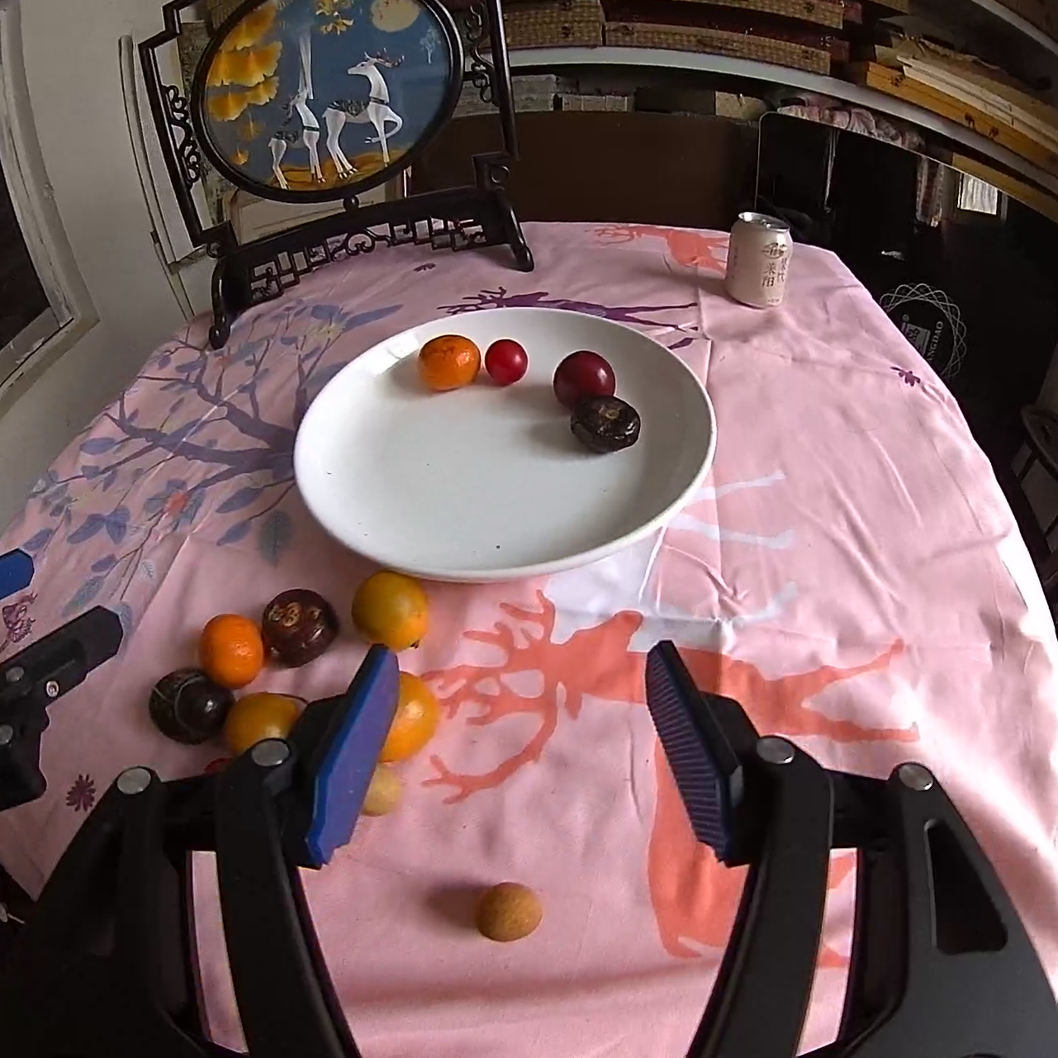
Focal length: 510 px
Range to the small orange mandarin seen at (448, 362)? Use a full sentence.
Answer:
The image puts the small orange mandarin seen at (448, 362) at a depth of 33.7 centimeters.
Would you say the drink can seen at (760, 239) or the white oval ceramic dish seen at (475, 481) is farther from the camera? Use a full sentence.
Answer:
Looking at the drink can seen at (760, 239) and the white oval ceramic dish seen at (475, 481), the one further back is the drink can.
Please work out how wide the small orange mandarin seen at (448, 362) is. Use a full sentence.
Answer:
The small orange mandarin seen at (448, 362) is approximately 4.4 centimeters in width.
